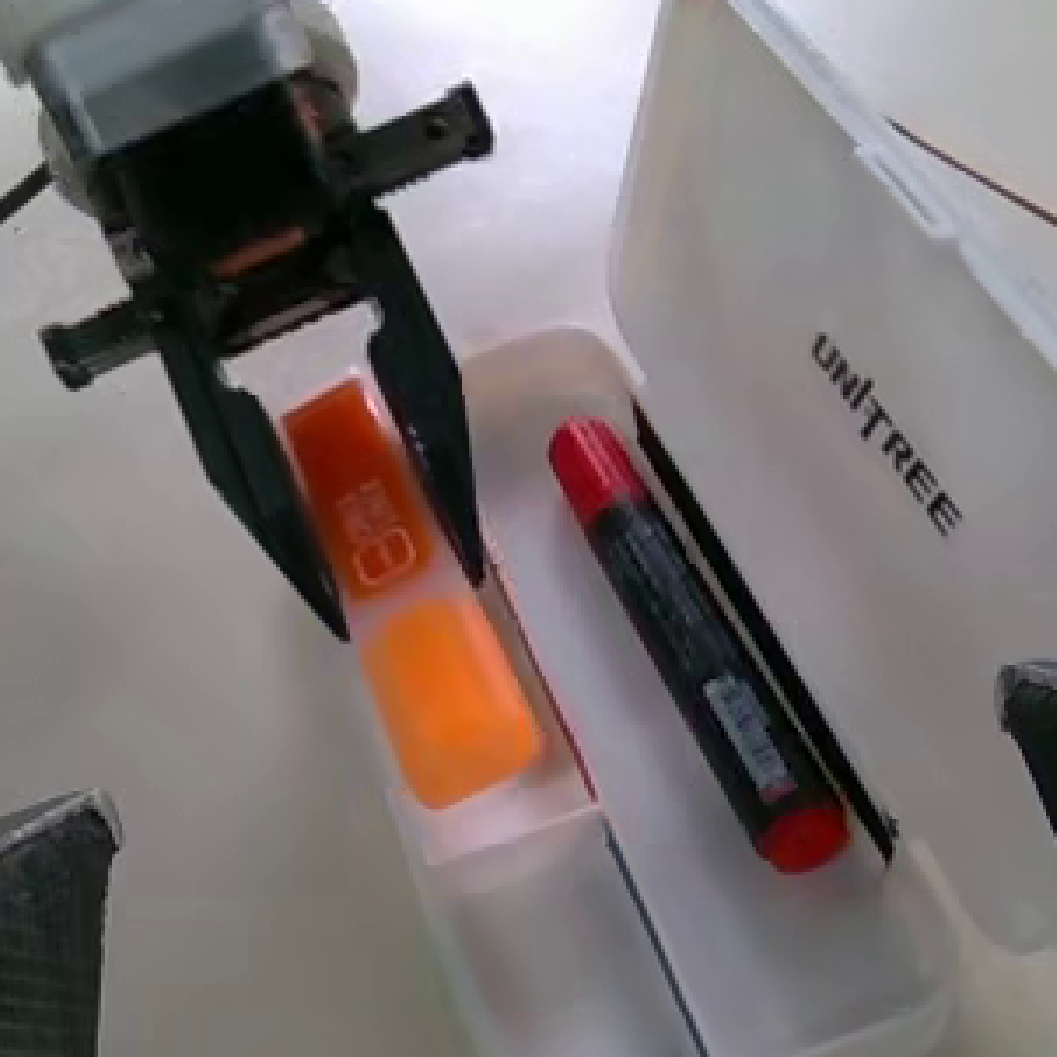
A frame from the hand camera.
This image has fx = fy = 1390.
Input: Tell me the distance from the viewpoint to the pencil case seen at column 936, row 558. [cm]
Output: approximately 23.2 cm
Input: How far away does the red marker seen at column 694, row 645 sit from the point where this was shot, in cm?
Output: approximately 28.2 cm
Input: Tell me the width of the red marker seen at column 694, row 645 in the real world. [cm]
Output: approximately 1.8 cm
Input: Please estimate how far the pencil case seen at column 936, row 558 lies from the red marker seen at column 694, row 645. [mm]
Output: approximately 60 mm
